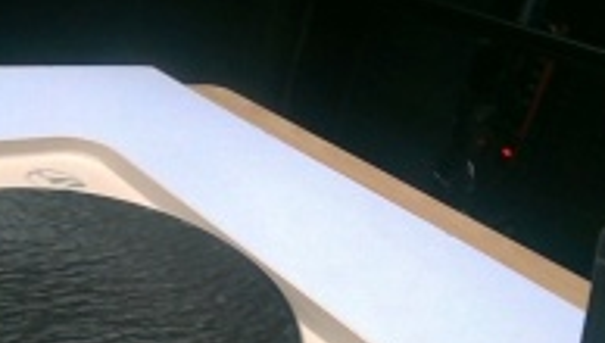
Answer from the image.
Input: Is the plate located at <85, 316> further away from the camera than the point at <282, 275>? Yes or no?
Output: no
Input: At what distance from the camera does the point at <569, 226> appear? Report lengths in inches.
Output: 73.3 in
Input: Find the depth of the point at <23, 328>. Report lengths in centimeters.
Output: 26.6 cm
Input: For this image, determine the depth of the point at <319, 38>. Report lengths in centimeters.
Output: 165.3 cm
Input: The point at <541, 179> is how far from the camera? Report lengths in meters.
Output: 1.996 m
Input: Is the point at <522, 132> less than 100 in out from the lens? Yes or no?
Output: yes
